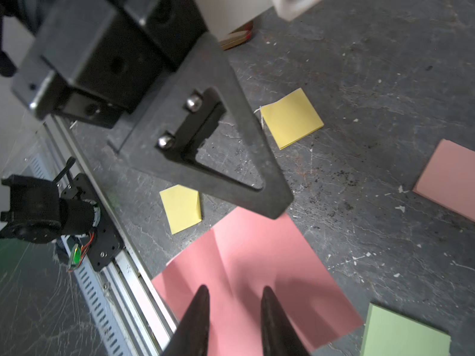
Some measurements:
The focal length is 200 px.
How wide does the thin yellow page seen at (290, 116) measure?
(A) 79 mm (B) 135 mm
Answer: (A) 79 mm
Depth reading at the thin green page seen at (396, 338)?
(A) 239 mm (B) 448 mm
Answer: (A) 239 mm
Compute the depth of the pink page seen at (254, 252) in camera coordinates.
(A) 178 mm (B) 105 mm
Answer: (B) 105 mm
